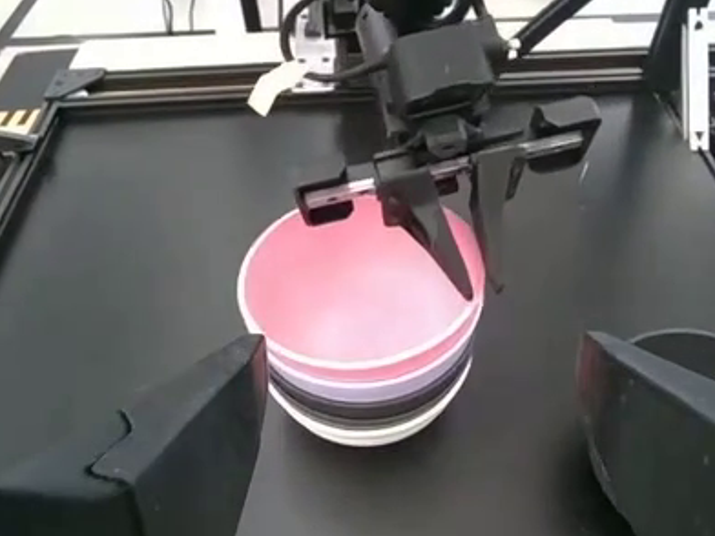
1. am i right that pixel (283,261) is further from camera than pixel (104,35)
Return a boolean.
False
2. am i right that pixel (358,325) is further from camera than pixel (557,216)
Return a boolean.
False
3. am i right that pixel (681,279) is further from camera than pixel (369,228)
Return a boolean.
True
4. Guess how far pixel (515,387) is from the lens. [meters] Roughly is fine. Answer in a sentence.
The camera's distance to pixel (515,387) comes out to 0.46 m.
